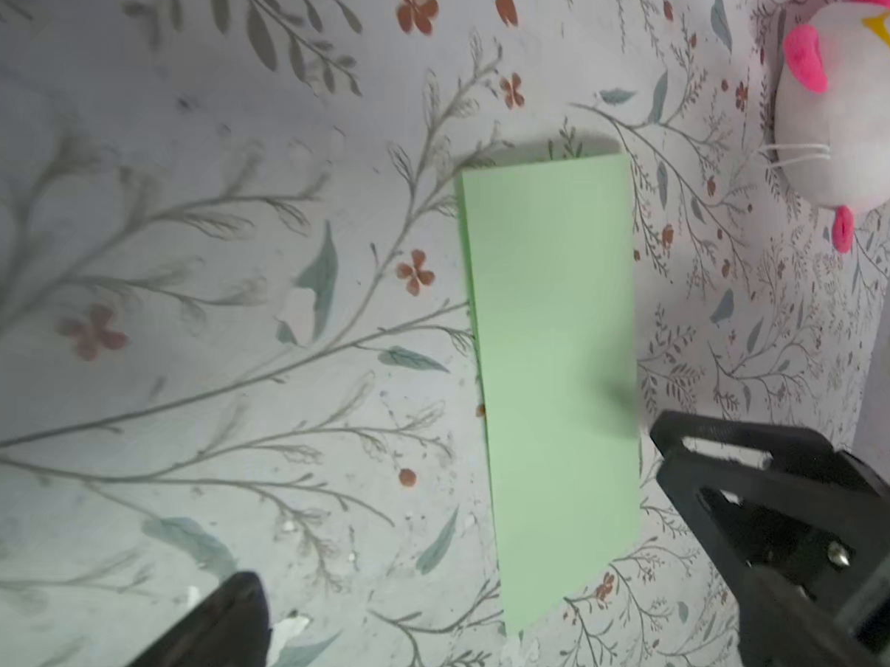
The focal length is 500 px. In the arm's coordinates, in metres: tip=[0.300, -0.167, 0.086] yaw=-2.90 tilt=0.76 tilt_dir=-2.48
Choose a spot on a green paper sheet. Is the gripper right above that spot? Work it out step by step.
Green paper sheet: at (547, 216)
Going straight down, the gripper lands at: (326, 450)
Gap right in the image ≈ 0.098 m
Gap up in the image ≈ 0.068 m
Image right, in the arm's axes = (cos(yaw), sin(yaw)) = (cos(-2.90), sin(-2.90)) = (-0.971, -0.239)
Image up, in the arm's axes = (-sin(yaw), cos(yaw)) = (0.239, -0.971)
Move = gap right * image right + gap up * image up = 0.098 * (-0.971, -0.239) + 0.068 * (0.239, -0.971) = (-0.079, -0.089) m
Target = tip + move = (0.300, -0.167) + (-0.079, -0.089) = (0.221, -0.256) m
Length of the move = sqrt((-0.079)^2 + (-0.089)^2) = 0.119 m
Lined up (within 0.02 m)? 0.119 >= 0.02, so no
